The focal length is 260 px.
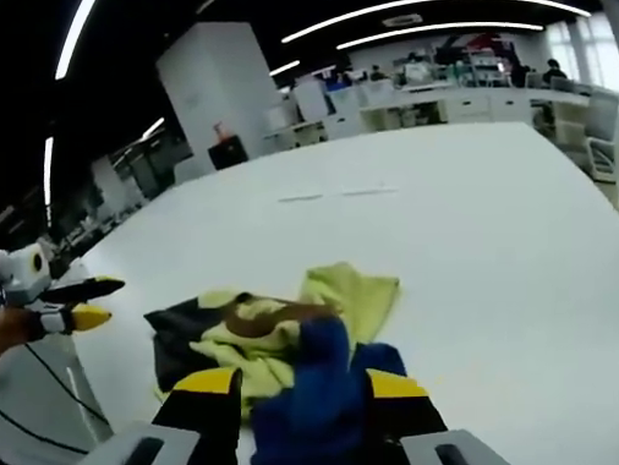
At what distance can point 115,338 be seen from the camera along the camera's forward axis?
349 mm

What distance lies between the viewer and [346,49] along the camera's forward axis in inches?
179.53

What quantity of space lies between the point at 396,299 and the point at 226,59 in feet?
11.376

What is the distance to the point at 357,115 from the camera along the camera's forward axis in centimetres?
220.7

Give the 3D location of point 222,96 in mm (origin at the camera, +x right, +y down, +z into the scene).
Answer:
(-996, -1627, 2631)

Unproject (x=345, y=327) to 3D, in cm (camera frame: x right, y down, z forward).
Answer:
(3.2, 8.1, 21.2)

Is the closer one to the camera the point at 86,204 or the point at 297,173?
the point at 297,173

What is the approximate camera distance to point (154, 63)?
9.009 ft

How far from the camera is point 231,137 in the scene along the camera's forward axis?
106.00 inches

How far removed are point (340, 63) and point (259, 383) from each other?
19.233ft

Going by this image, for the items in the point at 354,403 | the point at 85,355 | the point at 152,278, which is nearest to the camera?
the point at 354,403

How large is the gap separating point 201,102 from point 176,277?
3108 mm

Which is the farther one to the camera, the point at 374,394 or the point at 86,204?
the point at 86,204

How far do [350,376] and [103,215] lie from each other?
536.6cm

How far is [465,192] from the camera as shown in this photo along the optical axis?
381 mm

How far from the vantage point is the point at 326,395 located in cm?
15.9

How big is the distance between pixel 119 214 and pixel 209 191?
4.420 meters

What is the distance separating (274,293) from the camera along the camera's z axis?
32.3cm

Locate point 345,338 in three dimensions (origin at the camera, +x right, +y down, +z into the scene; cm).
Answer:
(3.1, 8.6, 20.0)

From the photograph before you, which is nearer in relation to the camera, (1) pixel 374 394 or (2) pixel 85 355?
(1) pixel 374 394

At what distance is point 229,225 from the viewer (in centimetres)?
60.5

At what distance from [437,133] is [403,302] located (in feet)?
2.377

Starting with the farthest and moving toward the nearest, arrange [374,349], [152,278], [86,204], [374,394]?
[86,204]
[152,278]
[374,349]
[374,394]
